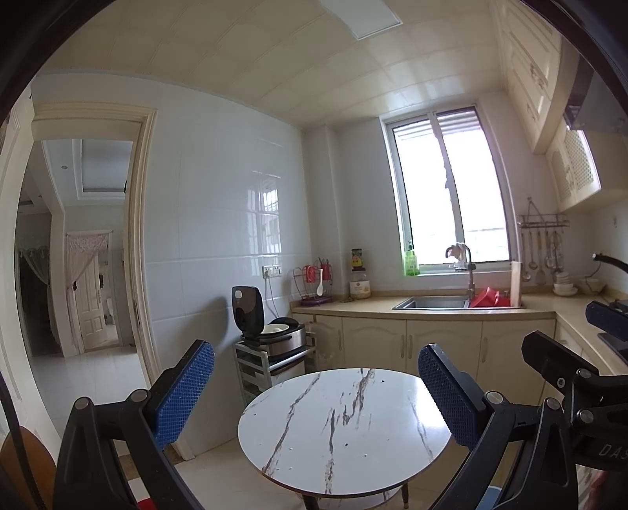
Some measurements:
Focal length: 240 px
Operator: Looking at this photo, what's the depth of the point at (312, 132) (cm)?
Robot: Maybe 211.5 cm.
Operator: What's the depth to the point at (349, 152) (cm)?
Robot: That's 212.5 cm.
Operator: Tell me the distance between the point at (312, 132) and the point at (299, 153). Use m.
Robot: It comes to 0.277 m.
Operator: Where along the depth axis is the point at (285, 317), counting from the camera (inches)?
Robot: About 69.5 in from the camera.
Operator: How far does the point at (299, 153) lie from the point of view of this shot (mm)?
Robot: Approximately 2101 mm.
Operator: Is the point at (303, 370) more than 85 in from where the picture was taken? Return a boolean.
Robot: false
